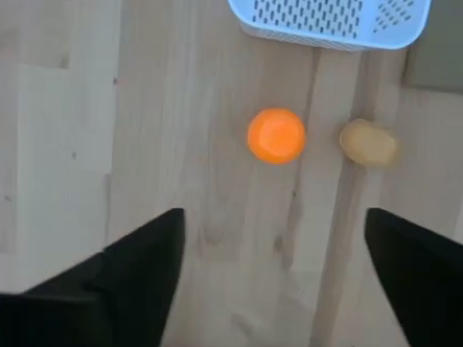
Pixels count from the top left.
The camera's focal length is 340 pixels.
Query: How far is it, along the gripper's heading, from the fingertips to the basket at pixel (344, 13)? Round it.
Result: 26 centimetres
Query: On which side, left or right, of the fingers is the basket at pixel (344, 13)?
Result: right
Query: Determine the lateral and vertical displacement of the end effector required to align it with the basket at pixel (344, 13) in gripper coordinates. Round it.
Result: 8 centimetres to the right and 8 centimetres up
